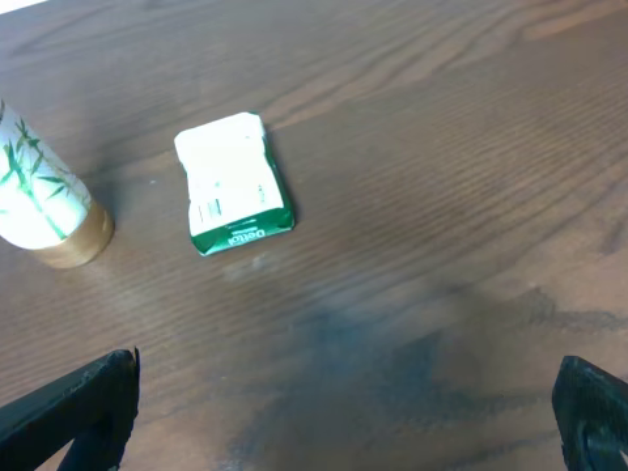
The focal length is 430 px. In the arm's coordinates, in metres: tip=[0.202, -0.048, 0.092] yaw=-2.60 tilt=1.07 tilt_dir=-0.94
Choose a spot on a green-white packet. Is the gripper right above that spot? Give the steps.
Green-white packet: at (241, 213)
Going straight down, the gripper lands at: (380, 462)
Error right in the picture ≈ -0.069 m
Error up in the picture ≈ 0.118 m
Picture right, in the arm's axes = (cos(yaw), sin(yaw)) = (cos(-2.60), sin(-2.60)) = (-0.857, -0.516)
Picture up, in the arm's axes = (-sin(yaw), cos(yaw)) = (0.516, -0.857)
Move = error right * picture right + error up * picture up = -0.069 * (-0.857, -0.516) + 0.118 * (0.516, -0.857) = (0.120, -0.066) m
Goal = tip + move = (0.202, -0.048) + (0.120, -0.066) = (0.322, -0.114) m
Distance to move = sqrt(0.120^2 + (-0.066)^2) = 0.137 m
Lined up (within 0.02 m)? 0.137 >= 0.02, so no
